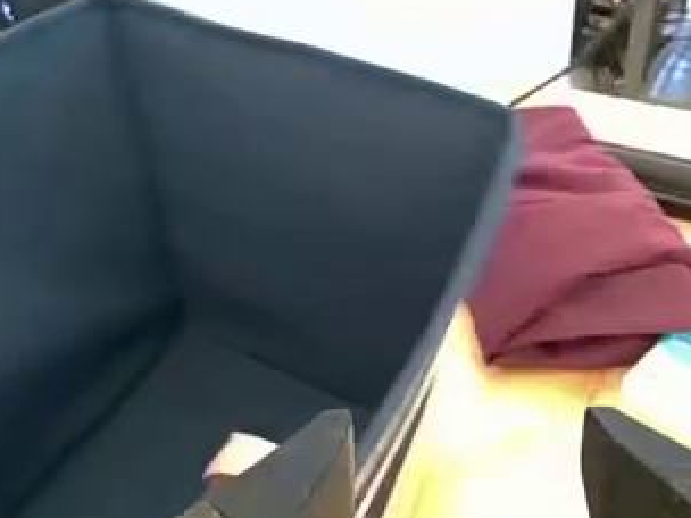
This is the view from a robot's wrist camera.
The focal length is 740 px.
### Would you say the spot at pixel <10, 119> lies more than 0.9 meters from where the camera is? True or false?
false

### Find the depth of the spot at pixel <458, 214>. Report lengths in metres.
about 0.403 meters

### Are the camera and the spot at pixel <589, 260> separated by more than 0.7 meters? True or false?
false

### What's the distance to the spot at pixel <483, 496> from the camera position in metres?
about 0.479 meters

